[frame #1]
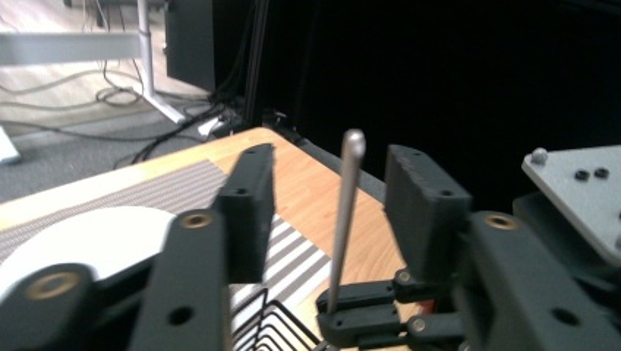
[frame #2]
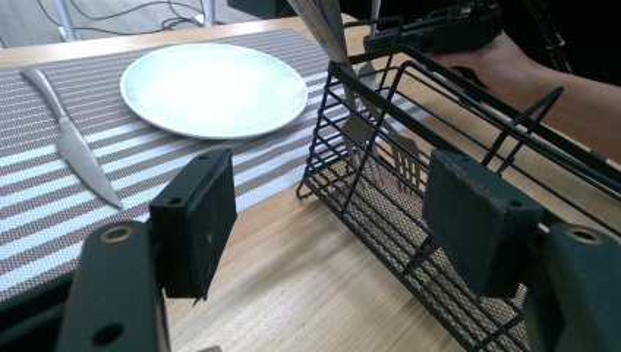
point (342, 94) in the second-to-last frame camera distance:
126 centimetres
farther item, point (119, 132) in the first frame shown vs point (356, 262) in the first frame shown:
Point (119, 132) in the first frame shown
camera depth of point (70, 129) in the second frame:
28 centimetres
